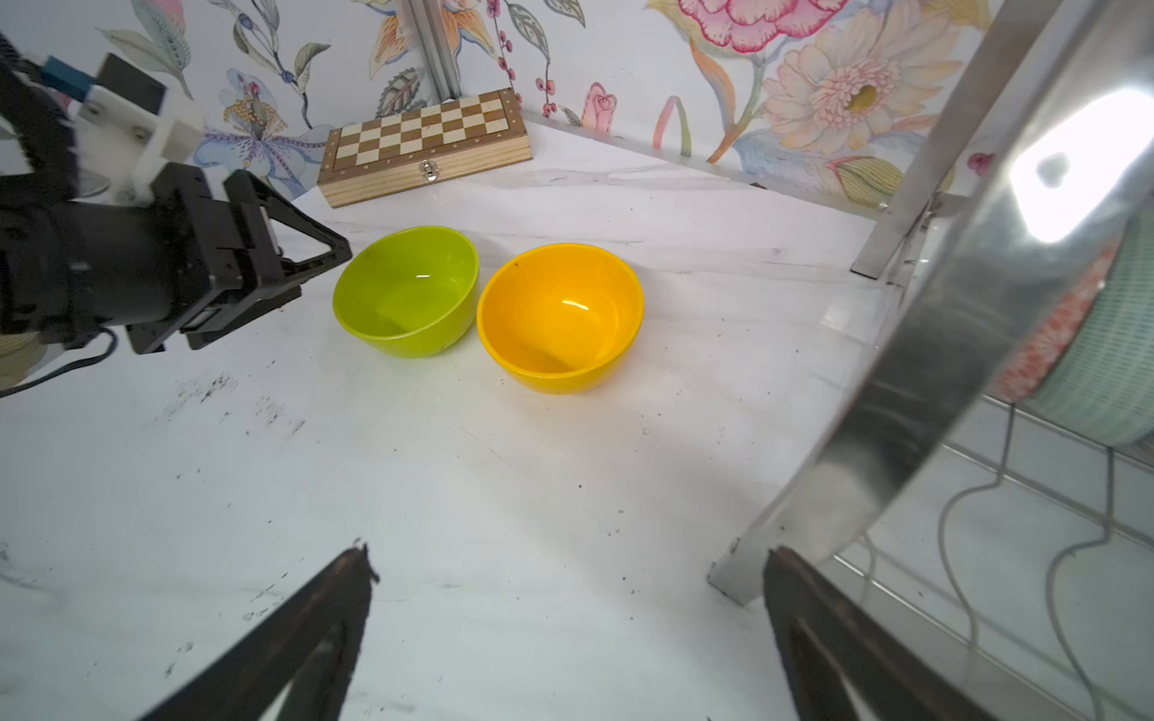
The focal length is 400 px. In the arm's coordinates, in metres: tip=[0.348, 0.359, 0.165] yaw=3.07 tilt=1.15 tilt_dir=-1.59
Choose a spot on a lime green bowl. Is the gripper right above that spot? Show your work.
Lime green bowl: at (406, 286)
Spot straight below the gripper: (590, 637)
Offset right in the image ≈ -0.150 m
Offset up in the image ≈ 0.242 m
Image right, in the arm's axes = (cos(yaw), sin(yaw)) = (cos(3.07), sin(3.07)) = (-0.997, 0.072)
Image up, in the arm's axes = (-sin(yaw), cos(yaw)) = (-0.072, -0.997)
Move = offset right * image right + offset up * image up = -0.150 * (-0.997, 0.072) + 0.242 * (-0.072, -0.997) = (0.132, -0.252) m
Target = tip + move = (0.348, 0.359) + (0.132, -0.252) = (0.480, 0.107) m
Length of the move = sqrt(0.132^2 + (-0.252)^2) = 0.284 m
Lined up (within 0.02 m)? 0.284 >= 0.02, so no
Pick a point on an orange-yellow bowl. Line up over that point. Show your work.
Orange-yellow bowl: at (562, 301)
Spot straight below the gripper: (590, 637)
Offset right in the image ≈ -0.009 m
Offset up in the image ≈ 0.202 m
Image right, in the arm's axes = (cos(yaw), sin(yaw)) = (cos(3.07), sin(3.07)) = (-0.997, 0.072)
Image up, in the arm's axes = (-sin(yaw), cos(yaw)) = (-0.072, -0.997)
Move = offset right * image right + offset up * image up = -0.009 * (-0.997, 0.072) + 0.202 * (-0.072, -0.997) = (-0.006, -0.202) m
Target = tip + move = (0.348, 0.359) + (-0.006, -0.202) = (0.342, 0.157) m
Length of the move = sqrt((-0.006)^2 + (-0.202)^2) = 0.202 m
Already lined up (within 0.02 m)? 0.202 >= 0.02, so no
